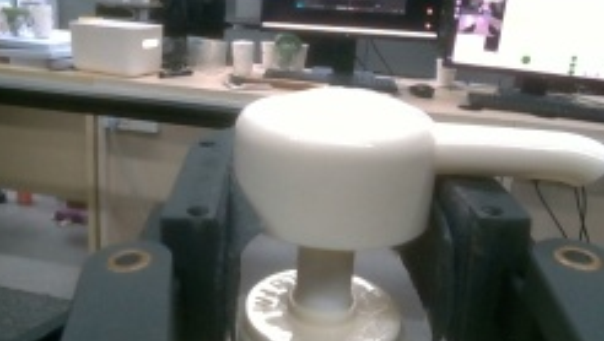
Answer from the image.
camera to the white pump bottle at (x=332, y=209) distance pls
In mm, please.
about 80 mm

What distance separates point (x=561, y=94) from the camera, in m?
about 1.716 m

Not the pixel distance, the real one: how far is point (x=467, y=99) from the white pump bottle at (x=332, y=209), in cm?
about 161.9 cm

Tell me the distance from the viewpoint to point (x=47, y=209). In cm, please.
about 229.2 cm

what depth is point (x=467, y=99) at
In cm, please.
about 160.8 cm

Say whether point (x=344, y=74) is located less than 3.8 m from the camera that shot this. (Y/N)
Y

